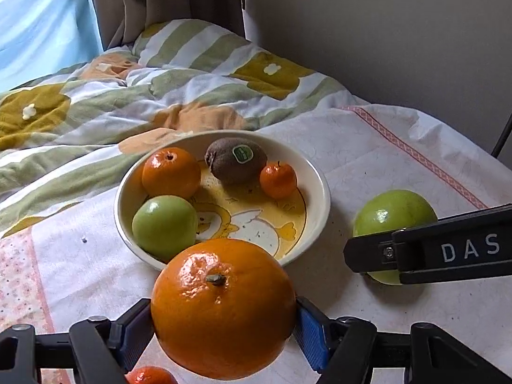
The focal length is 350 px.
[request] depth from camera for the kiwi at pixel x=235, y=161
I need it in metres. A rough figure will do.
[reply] 0.33 metres
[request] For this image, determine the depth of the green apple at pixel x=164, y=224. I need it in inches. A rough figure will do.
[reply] 11 inches
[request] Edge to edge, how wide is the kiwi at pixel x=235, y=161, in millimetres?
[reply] 62 millimetres
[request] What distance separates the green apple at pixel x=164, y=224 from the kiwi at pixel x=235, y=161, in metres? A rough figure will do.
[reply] 0.10 metres
